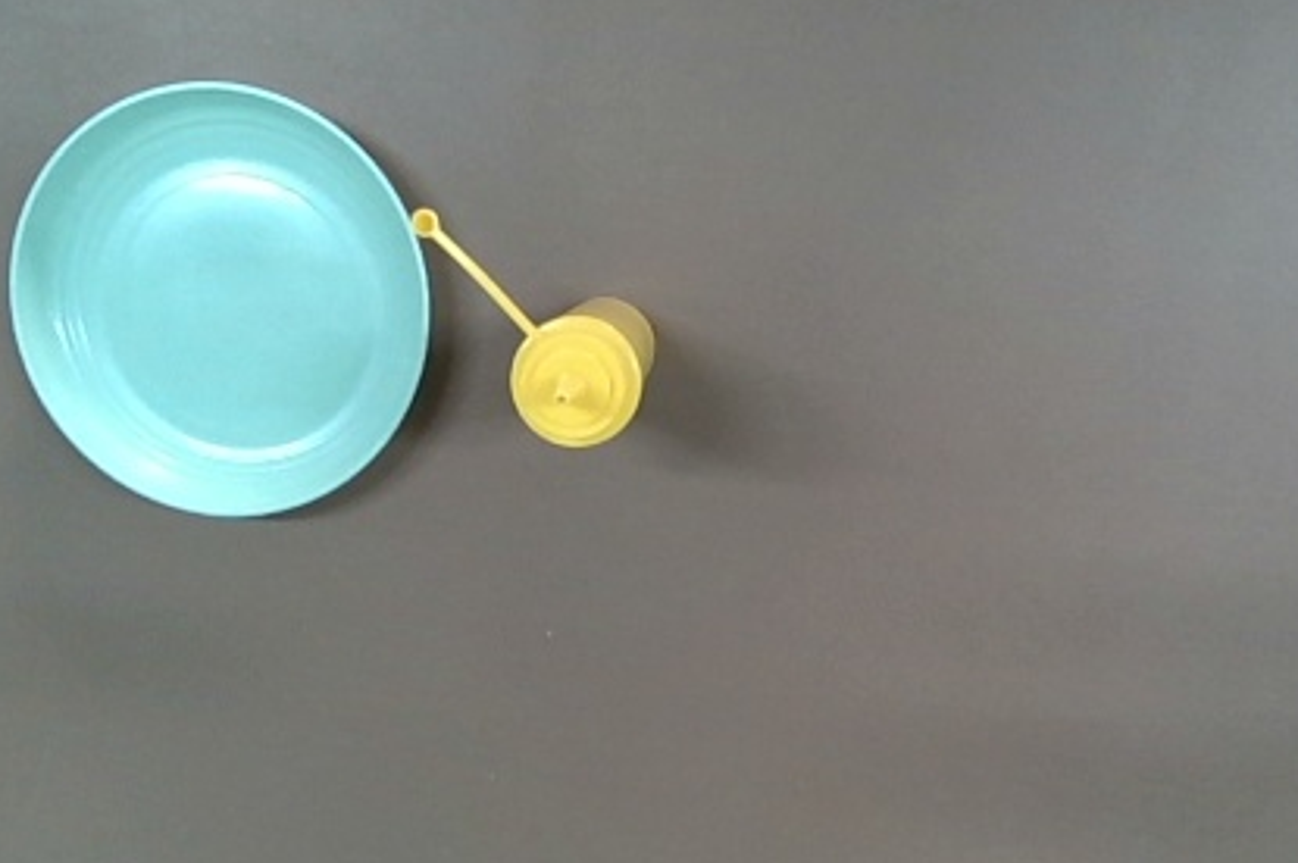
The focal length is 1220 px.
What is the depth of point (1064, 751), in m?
0.601
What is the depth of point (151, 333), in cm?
57.8
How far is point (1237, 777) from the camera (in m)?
0.599
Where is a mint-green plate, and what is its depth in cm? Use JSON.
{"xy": [217, 261], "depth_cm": 57.0}
